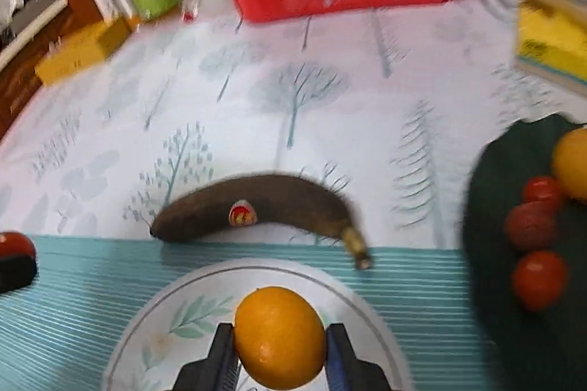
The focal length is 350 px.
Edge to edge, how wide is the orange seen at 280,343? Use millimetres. 28 mm.
